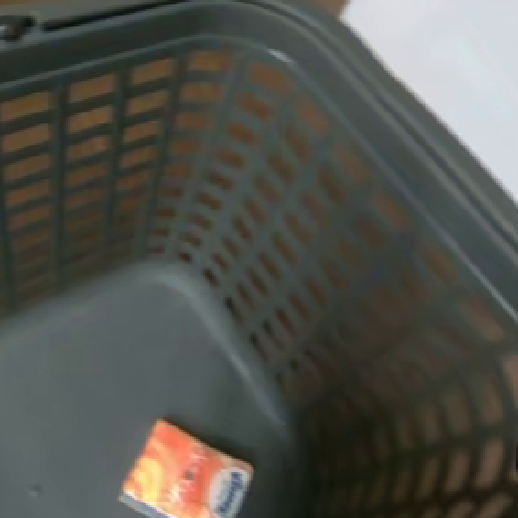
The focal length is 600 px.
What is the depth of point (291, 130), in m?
0.350
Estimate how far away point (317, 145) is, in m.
0.340
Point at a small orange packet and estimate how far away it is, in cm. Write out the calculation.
Location: (189, 482)
Edge pixels: (138, 460), (236, 510)
Size in pixels = √((236 − 138)² + (510 − 460)²) = 110 px
Physical size ≈ 7.1 cm
Depth = focal length × physical size / size in pixels = 600 × 7.1 / 110 = 38.7 cm
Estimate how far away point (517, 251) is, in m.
0.271
